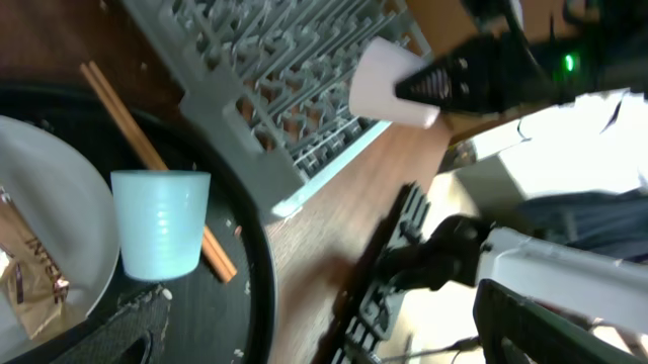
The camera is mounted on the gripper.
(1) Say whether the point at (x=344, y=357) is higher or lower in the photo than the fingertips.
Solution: Lower
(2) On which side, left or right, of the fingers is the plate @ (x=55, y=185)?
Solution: Left
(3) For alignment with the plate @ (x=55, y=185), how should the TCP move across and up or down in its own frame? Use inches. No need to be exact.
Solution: Left: 9 inches; down: 2 inches
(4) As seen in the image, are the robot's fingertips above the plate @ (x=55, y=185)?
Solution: No
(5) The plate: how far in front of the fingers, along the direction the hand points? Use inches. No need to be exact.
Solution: 7 inches
